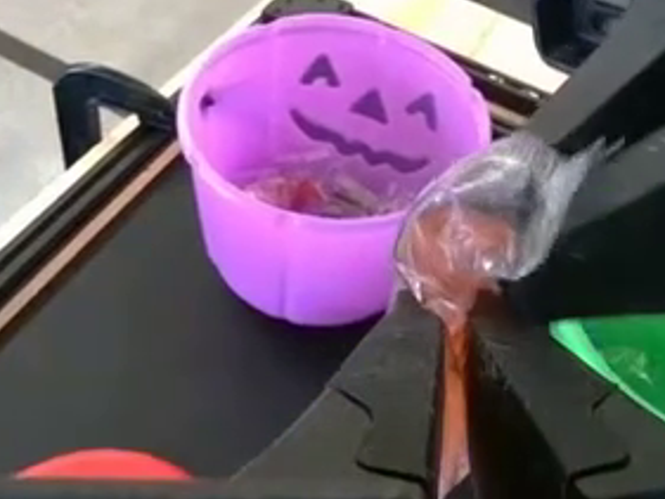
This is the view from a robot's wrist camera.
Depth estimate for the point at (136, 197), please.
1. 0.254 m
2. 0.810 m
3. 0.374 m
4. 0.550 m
4

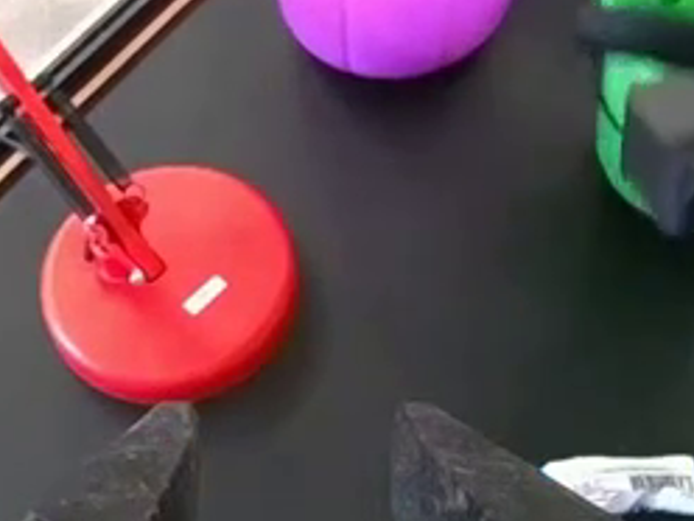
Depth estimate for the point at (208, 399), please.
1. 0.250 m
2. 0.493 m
2

